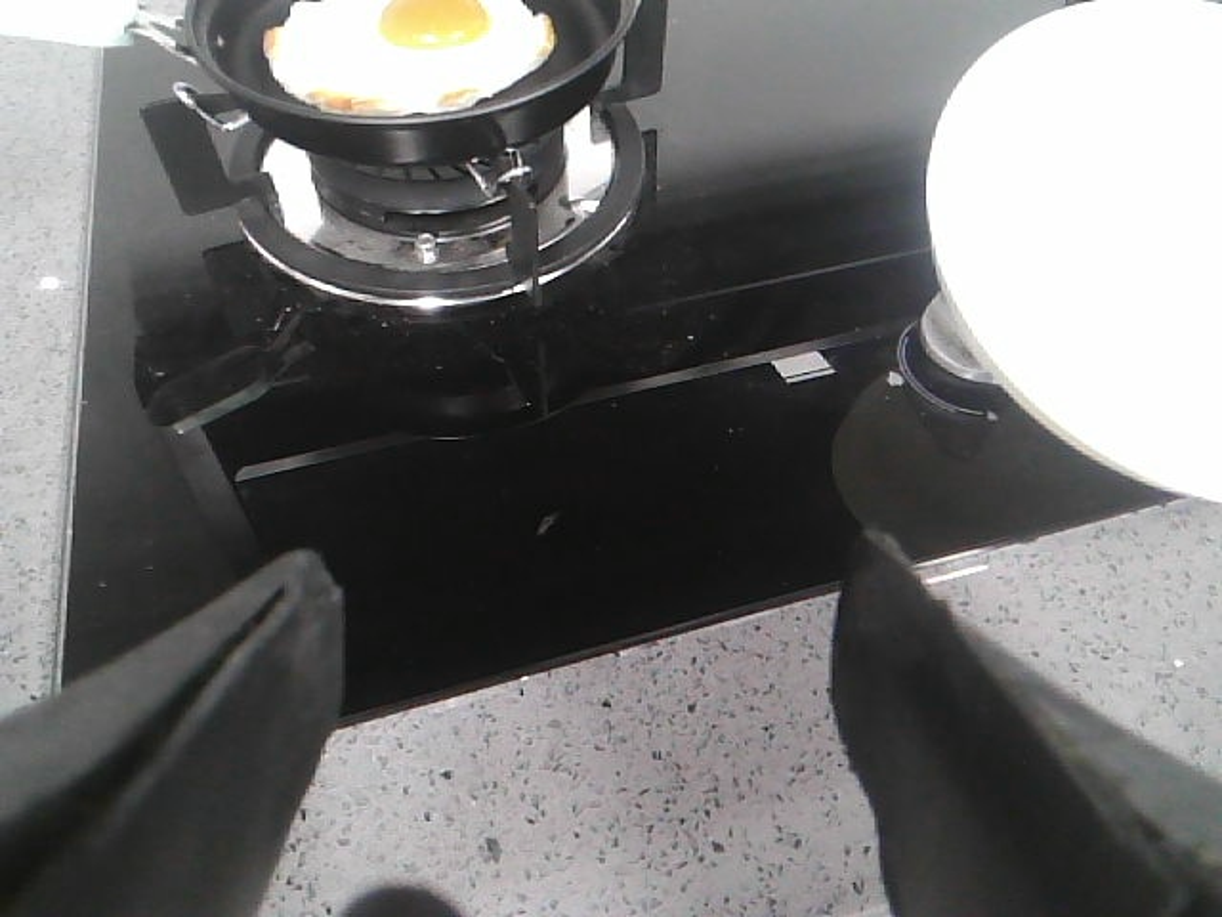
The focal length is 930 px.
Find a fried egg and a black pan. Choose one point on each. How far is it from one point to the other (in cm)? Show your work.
Fried egg: at (346, 56), depth: about 34.8 cm
Black pan: at (222, 39), depth: about 35.0 cm
Difference in the image plane: about 4.7 cm
Depth difference = 35.0 - 34.8 = 0.2 cm
Straight-line distance = sqrt(difference in the image plane^2 + depth difference^2) = sqrt(4.7^2 + 0.2^2) = 4.7 cm
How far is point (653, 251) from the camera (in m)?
0.388
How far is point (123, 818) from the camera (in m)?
0.068
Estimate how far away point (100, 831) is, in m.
0.065
